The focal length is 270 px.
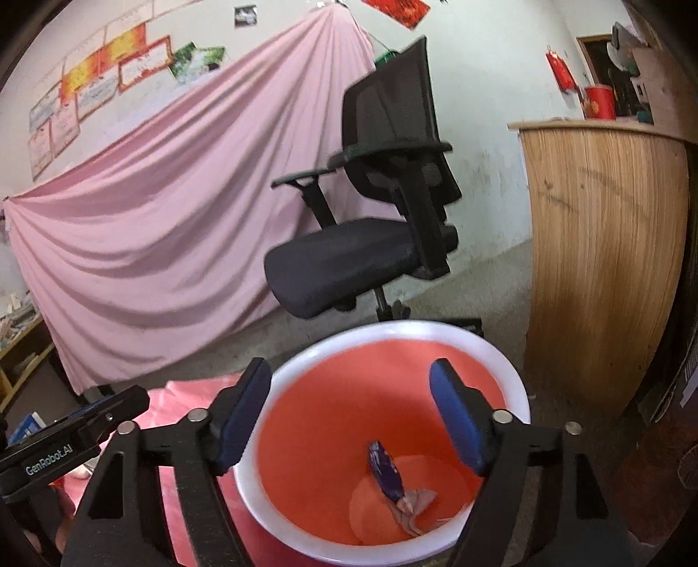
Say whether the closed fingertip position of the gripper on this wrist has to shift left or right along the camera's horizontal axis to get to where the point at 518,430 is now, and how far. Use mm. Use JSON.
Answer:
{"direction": "right", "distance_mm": 53}

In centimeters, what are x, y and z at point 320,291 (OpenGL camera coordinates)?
(-4.3, 0.1, -45.7)

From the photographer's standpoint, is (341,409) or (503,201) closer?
(341,409)

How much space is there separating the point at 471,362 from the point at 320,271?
33.6 cm

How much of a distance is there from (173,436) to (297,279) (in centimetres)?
47.4

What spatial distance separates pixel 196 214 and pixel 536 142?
1.050 m

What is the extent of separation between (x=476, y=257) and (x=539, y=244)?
93.4 centimetres

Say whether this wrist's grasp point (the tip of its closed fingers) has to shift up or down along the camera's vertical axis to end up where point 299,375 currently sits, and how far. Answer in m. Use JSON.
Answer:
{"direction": "down", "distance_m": 0.067}

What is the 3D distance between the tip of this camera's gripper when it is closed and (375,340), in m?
0.214

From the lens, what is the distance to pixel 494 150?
1214 millimetres

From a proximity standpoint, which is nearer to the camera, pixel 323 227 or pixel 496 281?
pixel 323 227

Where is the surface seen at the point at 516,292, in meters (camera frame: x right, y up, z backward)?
(0.816, -0.001, -1.101)

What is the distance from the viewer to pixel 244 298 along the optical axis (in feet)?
3.224

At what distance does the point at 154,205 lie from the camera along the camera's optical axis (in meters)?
0.801

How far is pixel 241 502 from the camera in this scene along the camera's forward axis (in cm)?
17.1

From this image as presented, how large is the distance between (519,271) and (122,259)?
1882 millimetres

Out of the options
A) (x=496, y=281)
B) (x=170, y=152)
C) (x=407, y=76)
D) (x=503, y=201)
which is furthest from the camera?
(x=503, y=201)

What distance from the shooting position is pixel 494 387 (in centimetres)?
21.7

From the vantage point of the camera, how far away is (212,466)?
0.060m

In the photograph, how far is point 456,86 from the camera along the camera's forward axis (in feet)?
3.371

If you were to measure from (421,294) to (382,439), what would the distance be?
1001 mm

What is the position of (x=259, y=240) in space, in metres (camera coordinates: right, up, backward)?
(-0.325, 0.194, -0.964)

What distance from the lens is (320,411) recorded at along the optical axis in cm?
32.5

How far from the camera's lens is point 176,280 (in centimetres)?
89.4

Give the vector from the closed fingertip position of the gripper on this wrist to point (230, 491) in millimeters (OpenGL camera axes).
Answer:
(-107, -146, -49)

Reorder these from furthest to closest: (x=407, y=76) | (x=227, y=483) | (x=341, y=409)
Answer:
(x=407, y=76)
(x=341, y=409)
(x=227, y=483)

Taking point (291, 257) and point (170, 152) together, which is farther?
point (170, 152)
